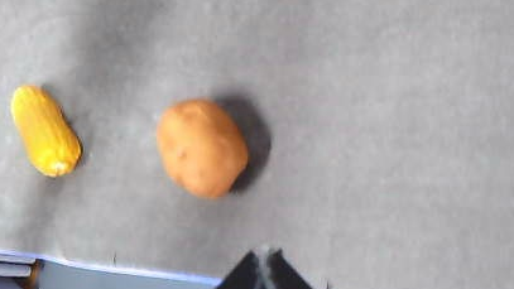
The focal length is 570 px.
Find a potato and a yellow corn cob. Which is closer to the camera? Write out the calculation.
Potato: at (202, 147), depth ≈ 41.8 cm
Yellow corn cob: at (51, 143), depth ≈ 55.7 cm
Compare the depths: 41.8 < 55.7
Closer to the camera: potato
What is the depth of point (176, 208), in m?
0.49
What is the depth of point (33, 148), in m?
0.56
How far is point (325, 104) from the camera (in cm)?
42.7
